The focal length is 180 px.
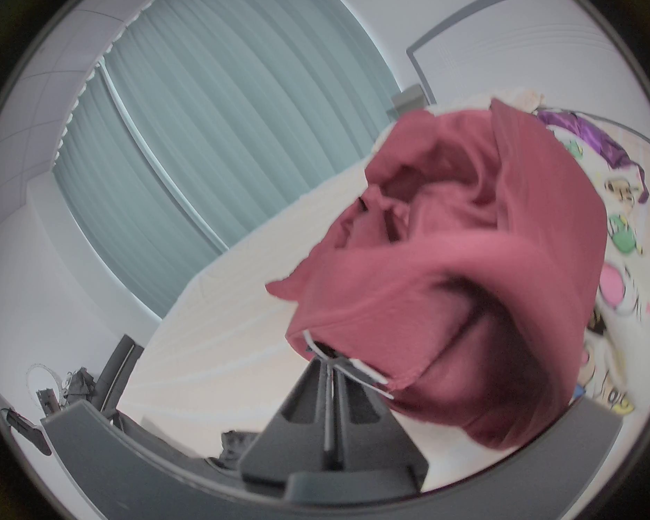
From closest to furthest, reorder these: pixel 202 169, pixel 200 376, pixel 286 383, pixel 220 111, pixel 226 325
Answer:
pixel 286 383 → pixel 200 376 → pixel 226 325 → pixel 220 111 → pixel 202 169

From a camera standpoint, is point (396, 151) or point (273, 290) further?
point (273, 290)

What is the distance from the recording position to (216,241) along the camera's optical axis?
141.8 centimetres

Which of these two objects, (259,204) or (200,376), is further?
(259,204)

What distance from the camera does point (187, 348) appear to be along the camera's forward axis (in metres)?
0.368

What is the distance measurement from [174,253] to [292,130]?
1522 millimetres

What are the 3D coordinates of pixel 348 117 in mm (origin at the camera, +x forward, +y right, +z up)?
(1077, 162, 1014)

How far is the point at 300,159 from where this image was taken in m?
1.186

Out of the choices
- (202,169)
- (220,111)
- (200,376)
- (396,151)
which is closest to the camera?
(396,151)

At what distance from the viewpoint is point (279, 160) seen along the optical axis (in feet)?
3.846

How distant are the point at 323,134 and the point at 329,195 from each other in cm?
80.8

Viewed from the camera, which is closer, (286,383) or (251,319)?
(286,383)

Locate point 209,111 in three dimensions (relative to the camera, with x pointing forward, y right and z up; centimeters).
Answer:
(90.5, -81.5, 104.2)

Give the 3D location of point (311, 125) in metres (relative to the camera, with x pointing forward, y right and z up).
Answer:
(1.078, -0.098, 0.930)

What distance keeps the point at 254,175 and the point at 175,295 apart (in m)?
1.647

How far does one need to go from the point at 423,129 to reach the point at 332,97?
1351 millimetres

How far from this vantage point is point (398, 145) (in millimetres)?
130

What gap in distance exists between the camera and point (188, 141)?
988 millimetres

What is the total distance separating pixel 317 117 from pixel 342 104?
20.8 cm

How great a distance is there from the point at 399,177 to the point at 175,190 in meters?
1.706

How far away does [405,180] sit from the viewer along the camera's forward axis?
0.481 feet

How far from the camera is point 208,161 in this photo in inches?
43.36

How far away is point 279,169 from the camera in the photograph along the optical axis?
3.941 feet
